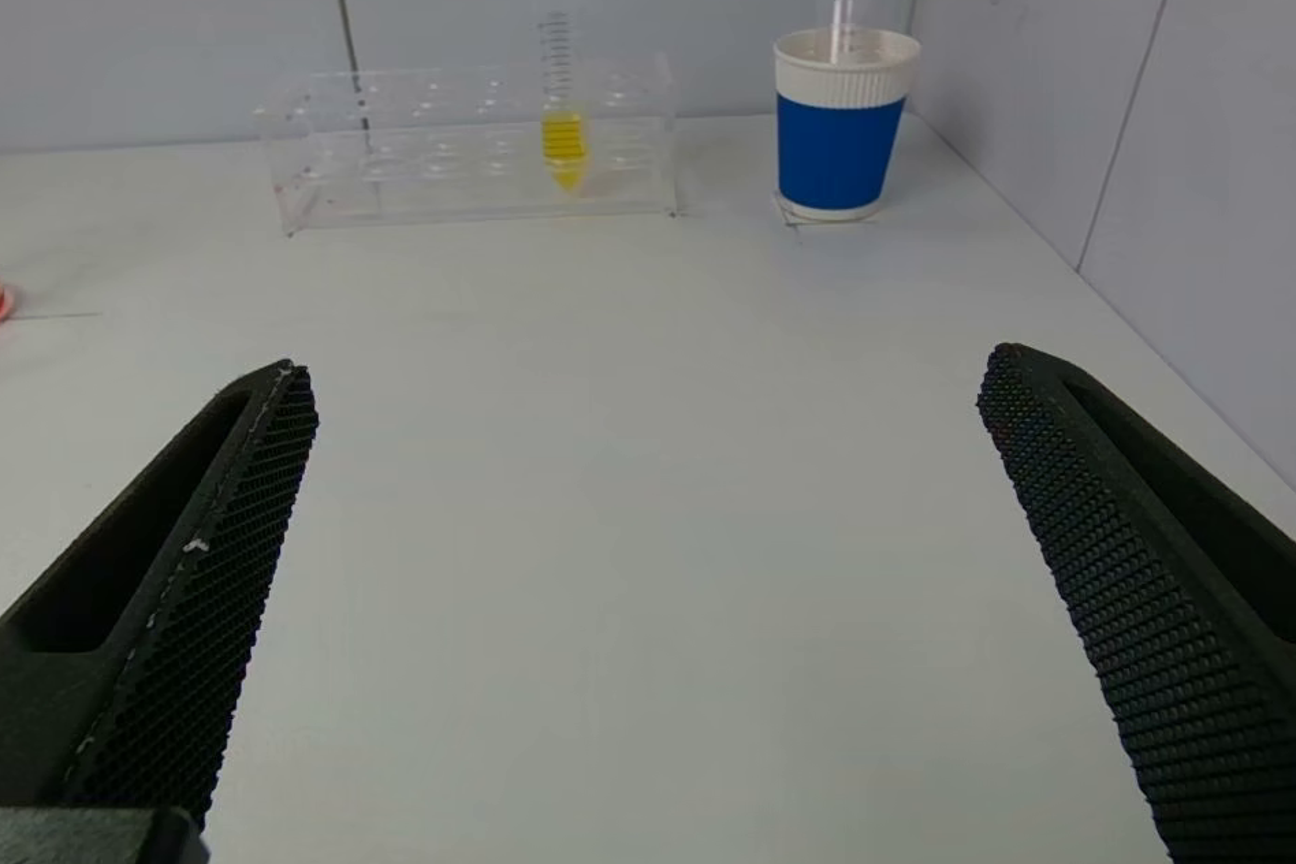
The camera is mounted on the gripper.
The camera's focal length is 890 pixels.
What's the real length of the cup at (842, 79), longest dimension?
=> 10.7 centimeters
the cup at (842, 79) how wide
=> 6.3 centimeters
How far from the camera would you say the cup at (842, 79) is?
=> 45.5 centimeters
